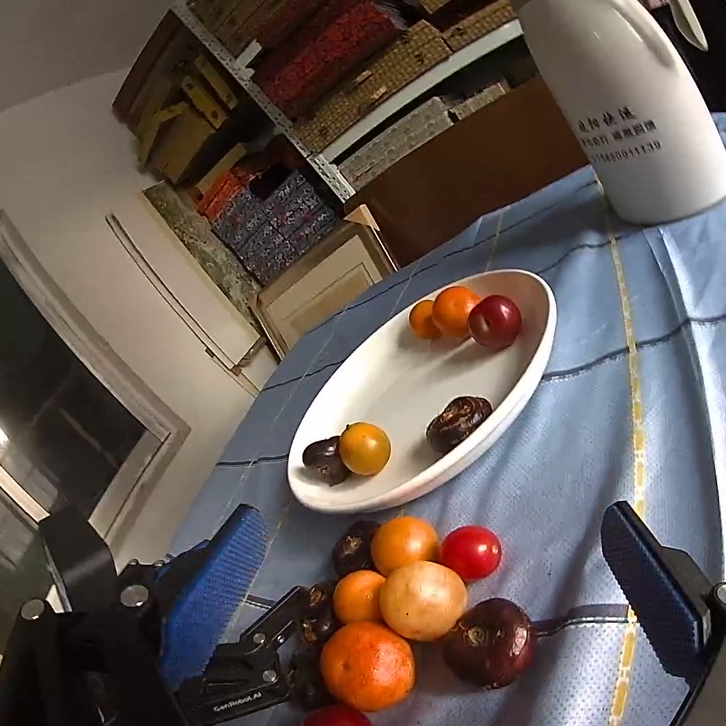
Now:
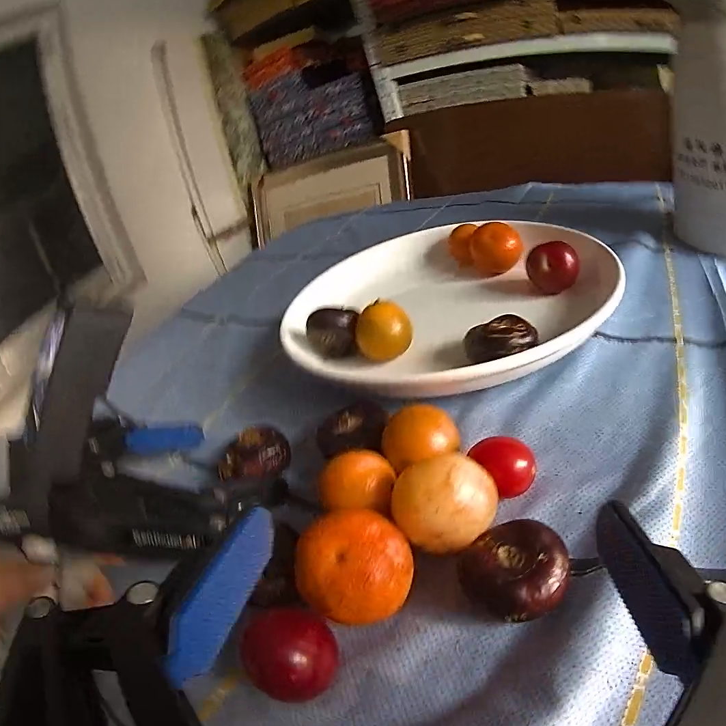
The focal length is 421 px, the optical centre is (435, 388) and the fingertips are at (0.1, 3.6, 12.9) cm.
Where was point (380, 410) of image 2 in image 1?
[374, 525]
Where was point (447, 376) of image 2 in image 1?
[417, 481]
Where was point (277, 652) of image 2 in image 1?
out of view
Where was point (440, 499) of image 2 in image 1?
[407, 604]
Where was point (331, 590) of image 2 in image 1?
[347, 690]
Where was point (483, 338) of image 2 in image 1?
[436, 434]
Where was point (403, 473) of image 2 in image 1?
[381, 588]
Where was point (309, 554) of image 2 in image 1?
[325, 667]
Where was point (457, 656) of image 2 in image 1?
[462, 720]
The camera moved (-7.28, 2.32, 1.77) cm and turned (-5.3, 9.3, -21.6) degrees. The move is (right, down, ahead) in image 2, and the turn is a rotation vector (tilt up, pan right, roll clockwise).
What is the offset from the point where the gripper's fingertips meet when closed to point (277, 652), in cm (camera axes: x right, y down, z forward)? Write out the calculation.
Match in image 1: out of view, so can't triangulate
Depth ≈ 11.5 cm
Right of the camera ≈ -5.3 cm
Down from the camera ≈ 9.0 cm
From the fingertips = (right, down, depth) − fingertips = (-5.3, 9.0, 11.5) − (0.1, 3.6, 12.9) = (-5.4, 5.4, -1.4) cm
Is that point where the fingertips would close? no
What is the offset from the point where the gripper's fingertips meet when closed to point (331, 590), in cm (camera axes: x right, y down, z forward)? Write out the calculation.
Match in image 1: (347, 690)
Lens distortion: too large to triangulate
Depth ≈ 13.1 cm
Right of the camera ≈ -3.6 cm
Down from the camera ≈ 7.0 cm
From the fingertips = (right, down, depth) − fingertips = (-3.6, 7.0, 13.1) − (0.1, 3.6, 12.9) = (-3.7, 3.4, 0.2) cm
Is that point where the fingertips would close? no
